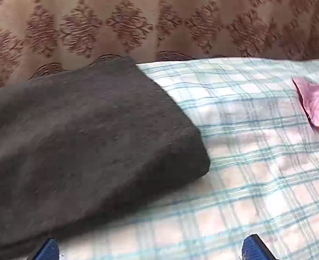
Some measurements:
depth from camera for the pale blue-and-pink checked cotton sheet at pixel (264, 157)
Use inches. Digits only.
7.9
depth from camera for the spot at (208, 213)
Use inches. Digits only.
6.4
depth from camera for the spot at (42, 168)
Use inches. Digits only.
6.2
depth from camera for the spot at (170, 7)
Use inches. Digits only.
19.6
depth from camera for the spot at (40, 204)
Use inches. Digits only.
5.6
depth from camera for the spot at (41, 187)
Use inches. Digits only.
5.9
